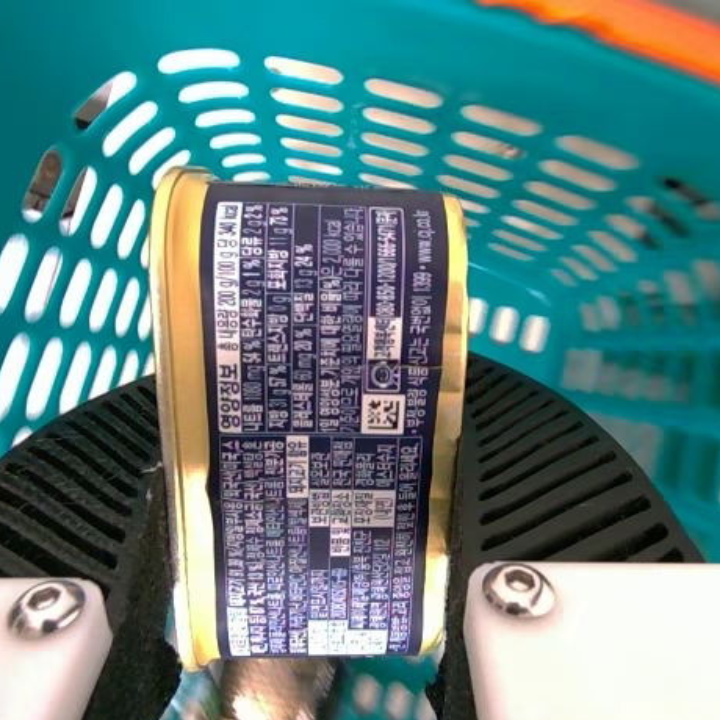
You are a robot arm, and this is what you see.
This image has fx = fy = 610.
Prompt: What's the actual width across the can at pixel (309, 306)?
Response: ~4.9 cm

